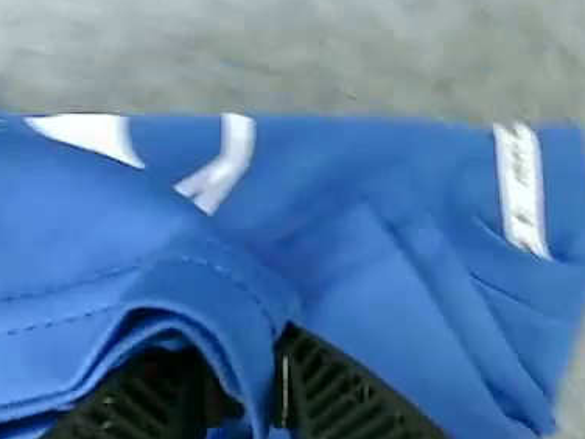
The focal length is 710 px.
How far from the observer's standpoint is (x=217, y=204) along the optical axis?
195 millimetres

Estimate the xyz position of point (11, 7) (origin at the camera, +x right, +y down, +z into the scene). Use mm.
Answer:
(-96, -72, 240)

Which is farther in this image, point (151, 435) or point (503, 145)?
point (503, 145)

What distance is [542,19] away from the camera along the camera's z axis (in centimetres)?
25.1

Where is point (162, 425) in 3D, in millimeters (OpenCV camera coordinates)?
(-19, 29, 101)

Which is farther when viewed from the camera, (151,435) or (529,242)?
(529,242)

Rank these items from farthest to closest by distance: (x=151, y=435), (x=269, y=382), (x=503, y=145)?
(x=503, y=145), (x=269, y=382), (x=151, y=435)

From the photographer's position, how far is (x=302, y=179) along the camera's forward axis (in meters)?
0.20

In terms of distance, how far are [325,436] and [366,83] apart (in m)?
0.17

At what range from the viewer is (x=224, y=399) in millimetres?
121

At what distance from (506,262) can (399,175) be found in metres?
0.04

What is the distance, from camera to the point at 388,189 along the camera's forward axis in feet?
0.67

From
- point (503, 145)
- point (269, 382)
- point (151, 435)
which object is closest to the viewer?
point (151, 435)

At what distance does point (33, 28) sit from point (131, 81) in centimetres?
3.8

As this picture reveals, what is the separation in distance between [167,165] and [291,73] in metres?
0.07

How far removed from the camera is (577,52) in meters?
0.25

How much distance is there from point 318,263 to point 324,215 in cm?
1.4

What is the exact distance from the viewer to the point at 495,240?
212mm

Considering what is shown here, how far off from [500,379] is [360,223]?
0.06m

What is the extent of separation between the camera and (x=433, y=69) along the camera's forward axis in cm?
24.8

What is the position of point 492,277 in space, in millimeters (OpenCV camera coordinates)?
(60, 18, 214)

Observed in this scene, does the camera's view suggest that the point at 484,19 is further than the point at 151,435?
Yes

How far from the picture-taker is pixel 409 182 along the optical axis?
0.21m
